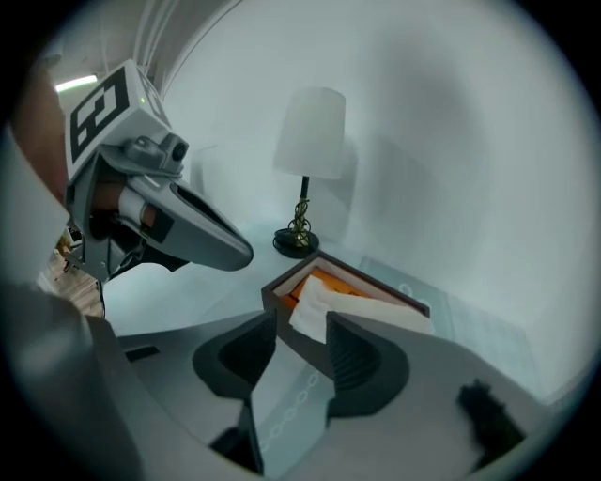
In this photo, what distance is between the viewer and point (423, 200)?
0.272m

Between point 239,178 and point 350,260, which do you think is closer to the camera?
point 350,260

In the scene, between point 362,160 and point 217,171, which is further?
point 217,171

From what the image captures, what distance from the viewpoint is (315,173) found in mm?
244

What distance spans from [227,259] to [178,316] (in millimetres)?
226

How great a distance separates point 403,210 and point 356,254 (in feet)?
0.597

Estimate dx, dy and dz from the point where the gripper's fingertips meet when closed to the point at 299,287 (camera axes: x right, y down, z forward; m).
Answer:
(0.003, 0.015, 0.085)

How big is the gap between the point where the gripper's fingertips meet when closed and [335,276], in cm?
12.5

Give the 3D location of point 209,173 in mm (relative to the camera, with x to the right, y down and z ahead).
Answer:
(-586, -419, 767)

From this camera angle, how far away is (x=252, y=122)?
0.459 meters

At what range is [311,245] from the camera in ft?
1.259

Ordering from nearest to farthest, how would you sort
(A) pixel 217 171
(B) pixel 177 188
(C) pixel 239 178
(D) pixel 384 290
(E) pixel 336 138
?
(B) pixel 177 188
(D) pixel 384 290
(E) pixel 336 138
(C) pixel 239 178
(A) pixel 217 171

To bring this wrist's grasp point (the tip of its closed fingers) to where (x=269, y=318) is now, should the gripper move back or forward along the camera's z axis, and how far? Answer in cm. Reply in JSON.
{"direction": "back", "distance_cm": 1.9}

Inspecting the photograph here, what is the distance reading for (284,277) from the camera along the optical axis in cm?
19.4

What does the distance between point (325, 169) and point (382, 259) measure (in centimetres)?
30.4

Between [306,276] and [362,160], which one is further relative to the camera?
[362,160]

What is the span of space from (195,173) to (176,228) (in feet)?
4.016

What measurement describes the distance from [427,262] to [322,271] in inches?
12.43

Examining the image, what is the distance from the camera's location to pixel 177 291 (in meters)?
0.230

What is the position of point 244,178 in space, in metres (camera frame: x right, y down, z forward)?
(-0.260, -0.274, 0.594)

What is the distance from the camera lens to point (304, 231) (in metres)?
0.384

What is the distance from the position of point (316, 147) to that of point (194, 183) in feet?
3.971

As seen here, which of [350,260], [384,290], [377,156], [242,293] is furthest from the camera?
[350,260]

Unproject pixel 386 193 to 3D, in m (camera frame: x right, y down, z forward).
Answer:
(0.215, -0.114, 0.320)

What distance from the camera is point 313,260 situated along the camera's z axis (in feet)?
0.753

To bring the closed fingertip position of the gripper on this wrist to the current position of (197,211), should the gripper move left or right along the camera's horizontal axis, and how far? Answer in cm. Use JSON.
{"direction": "left", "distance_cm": 6.8}

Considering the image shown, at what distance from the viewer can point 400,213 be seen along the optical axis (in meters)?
0.316
